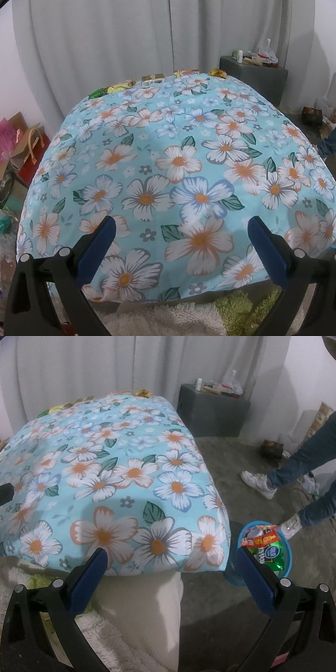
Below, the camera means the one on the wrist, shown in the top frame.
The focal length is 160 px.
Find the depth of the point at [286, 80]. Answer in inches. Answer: 41.4 in
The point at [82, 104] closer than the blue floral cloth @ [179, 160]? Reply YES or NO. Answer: NO
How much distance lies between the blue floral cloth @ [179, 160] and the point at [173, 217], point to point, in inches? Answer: 3.4 in
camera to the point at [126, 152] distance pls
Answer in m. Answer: 0.257 m
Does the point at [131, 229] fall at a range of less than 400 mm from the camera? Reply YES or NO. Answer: YES
